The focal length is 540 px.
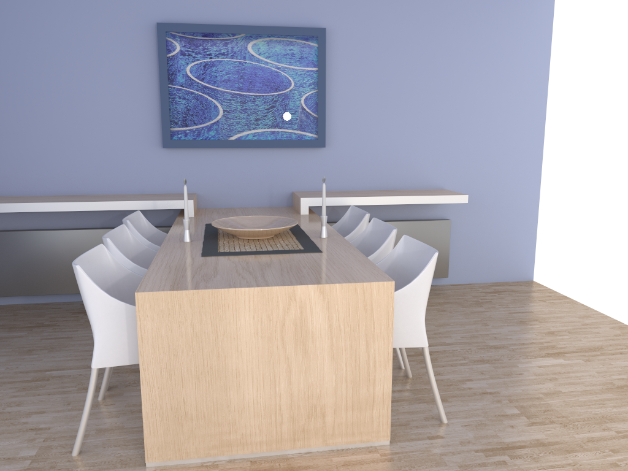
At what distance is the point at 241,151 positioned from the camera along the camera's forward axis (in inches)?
169

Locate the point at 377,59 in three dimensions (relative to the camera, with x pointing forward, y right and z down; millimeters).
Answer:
(4326, 505, -1398)

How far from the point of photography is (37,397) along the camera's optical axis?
107 inches

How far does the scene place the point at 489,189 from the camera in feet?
15.4

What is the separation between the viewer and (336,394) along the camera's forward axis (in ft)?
7.31

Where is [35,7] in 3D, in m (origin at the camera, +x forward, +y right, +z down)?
(3.87, -1.98, -1.63)

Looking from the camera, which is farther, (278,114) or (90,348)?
(278,114)

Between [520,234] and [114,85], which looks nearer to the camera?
[114,85]

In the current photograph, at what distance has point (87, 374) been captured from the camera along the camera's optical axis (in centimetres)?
298

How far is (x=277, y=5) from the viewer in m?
4.13

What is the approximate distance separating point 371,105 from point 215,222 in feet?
6.19

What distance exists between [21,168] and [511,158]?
12.9ft

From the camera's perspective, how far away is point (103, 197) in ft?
13.1

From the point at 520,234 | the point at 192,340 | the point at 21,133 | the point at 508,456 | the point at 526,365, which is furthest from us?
the point at 520,234

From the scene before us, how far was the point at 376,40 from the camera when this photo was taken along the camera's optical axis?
430 cm

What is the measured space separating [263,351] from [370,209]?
258cm

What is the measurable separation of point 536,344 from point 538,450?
1.25 m

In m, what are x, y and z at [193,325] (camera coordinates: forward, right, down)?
(2.08, -0.46, 0.34)

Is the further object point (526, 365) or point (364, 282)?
point (526, 365)

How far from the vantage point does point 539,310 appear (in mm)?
4072

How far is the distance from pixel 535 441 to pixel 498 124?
295cm

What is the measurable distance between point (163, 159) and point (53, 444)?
2.40 m

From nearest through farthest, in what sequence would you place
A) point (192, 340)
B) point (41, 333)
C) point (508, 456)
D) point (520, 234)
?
1. point (192, 340)
2. point (508, 456)
3. point (41, 333)
4. point (520, 234)
